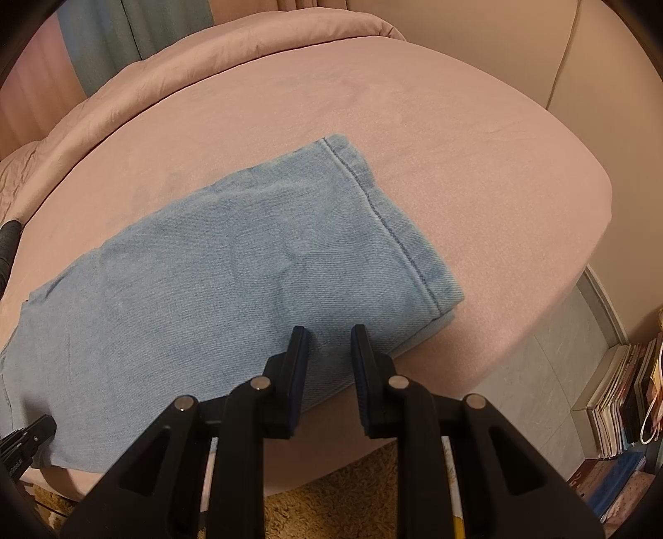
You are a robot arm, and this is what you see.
What's the z-distance of the surface at (317, 200) from the camera in metres? Just the number.
0.155
How distant is the surface at (251, 291) from the surface at (290, 269) in metres? Just the number.
0.025
Point to the stitched hem, then give the depth in metres.
(394, 236), 0.137 m
